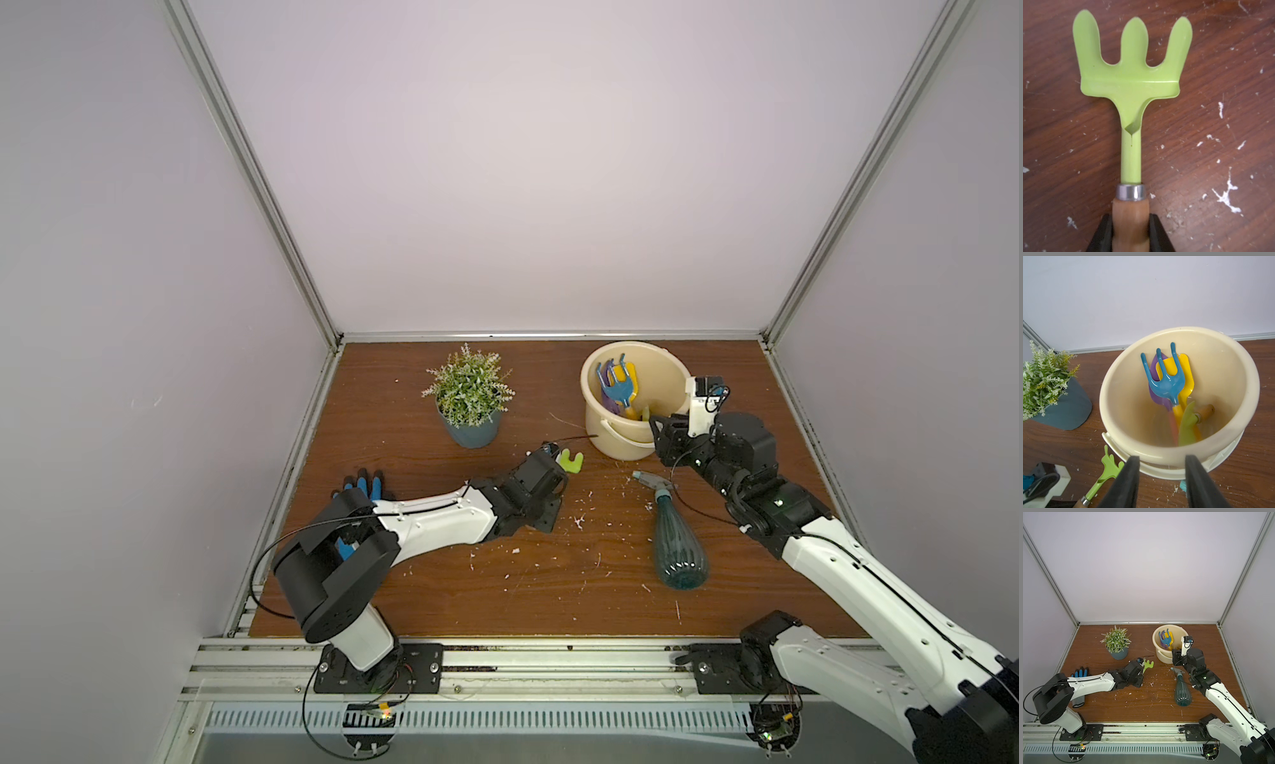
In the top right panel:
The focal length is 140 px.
The distance from the camera to the spot at pixel (x=1149, y=147) is 11.1 cm.
Measured in 3D, the distance from the spot at pixel (x=1189, y=163) to the fork seen at (x=1130, y=83) is 7.4 cm.
Of the spot at pixel (x=1189, y=163) and the spot at pixel (x=1251, y=72), the shallower in depth is the spot at pixel (x=1189, y=163).
The distance from the camera to the fork seen at (x=1130, y=83) is 10.3 cm.
